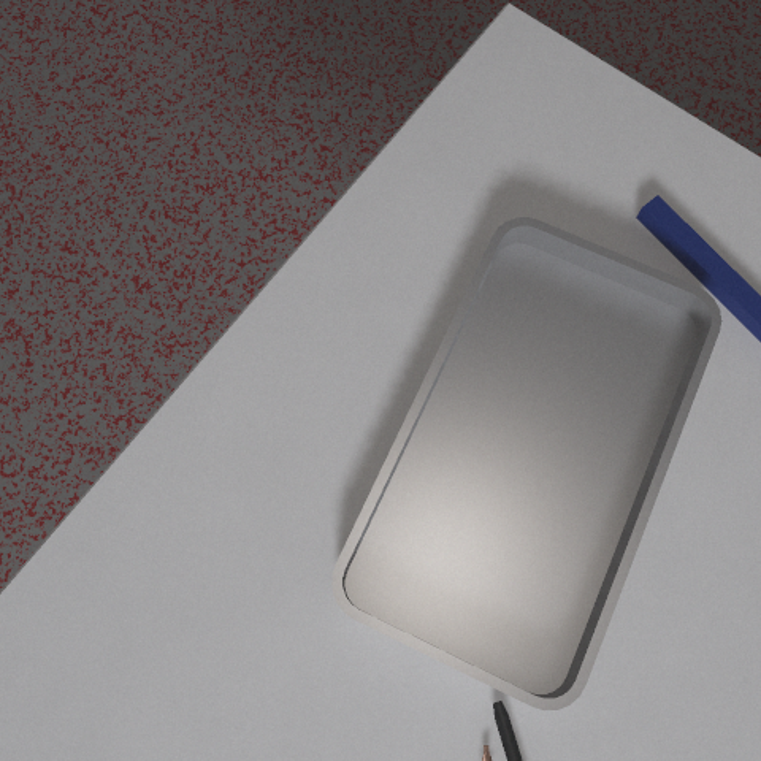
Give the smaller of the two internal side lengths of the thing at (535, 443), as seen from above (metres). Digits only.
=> 0.12
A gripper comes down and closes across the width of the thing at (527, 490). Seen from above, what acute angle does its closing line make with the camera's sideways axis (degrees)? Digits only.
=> 28
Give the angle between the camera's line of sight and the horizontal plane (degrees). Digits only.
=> 74
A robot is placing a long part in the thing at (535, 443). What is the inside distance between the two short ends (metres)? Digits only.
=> 0.23
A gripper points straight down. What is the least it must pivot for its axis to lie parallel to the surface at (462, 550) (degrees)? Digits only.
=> 90
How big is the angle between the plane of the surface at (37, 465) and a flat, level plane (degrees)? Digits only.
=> 0
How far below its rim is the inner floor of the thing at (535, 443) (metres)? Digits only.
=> 0.02
